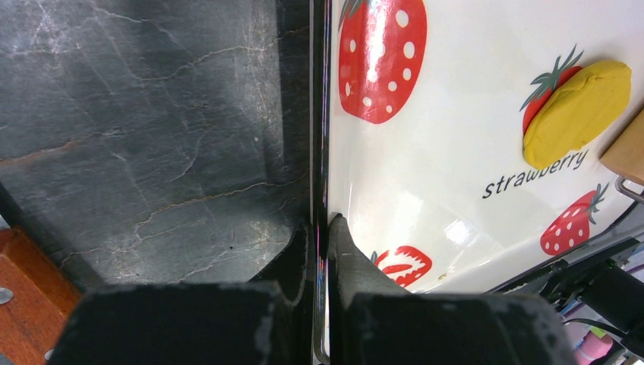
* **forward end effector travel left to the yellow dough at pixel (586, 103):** 0.072 metres
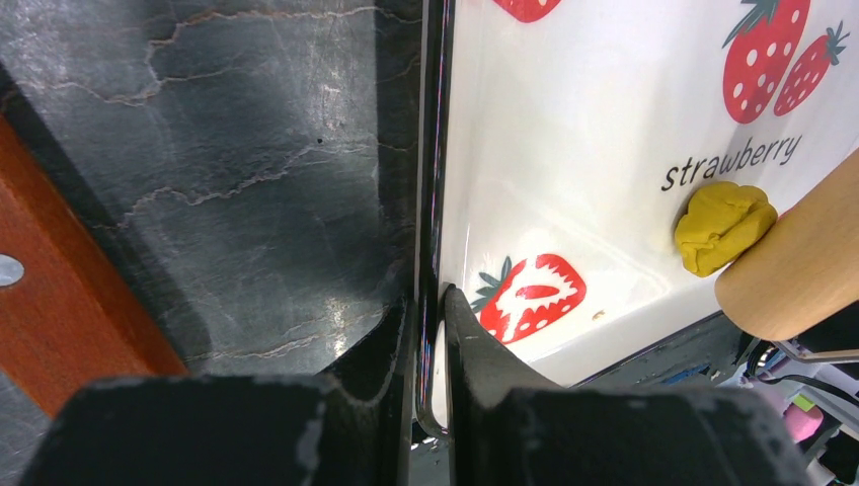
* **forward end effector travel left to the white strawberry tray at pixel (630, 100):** 0.053 metres
